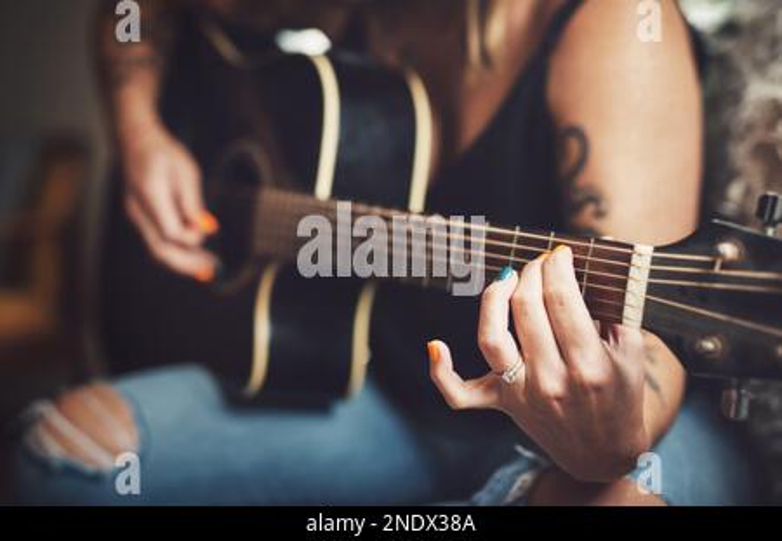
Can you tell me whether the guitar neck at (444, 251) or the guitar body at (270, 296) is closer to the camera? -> The guitar neck
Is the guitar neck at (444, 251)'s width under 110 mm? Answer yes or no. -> Yes
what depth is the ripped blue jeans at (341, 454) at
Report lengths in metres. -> About 0.947 m
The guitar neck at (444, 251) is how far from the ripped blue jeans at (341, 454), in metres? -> About 0.254 m
